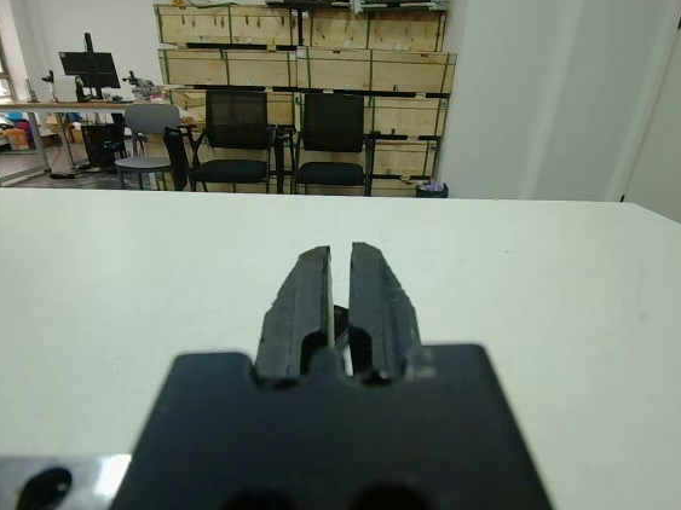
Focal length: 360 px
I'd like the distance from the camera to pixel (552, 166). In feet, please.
8
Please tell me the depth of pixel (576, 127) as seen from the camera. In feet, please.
8
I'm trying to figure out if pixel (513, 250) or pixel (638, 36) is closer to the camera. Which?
pixel (513, 250)
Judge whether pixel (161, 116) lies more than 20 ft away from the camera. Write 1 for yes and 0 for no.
0
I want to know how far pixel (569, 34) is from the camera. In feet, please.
7
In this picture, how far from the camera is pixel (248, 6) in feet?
8
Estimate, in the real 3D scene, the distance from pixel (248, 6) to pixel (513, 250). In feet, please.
8
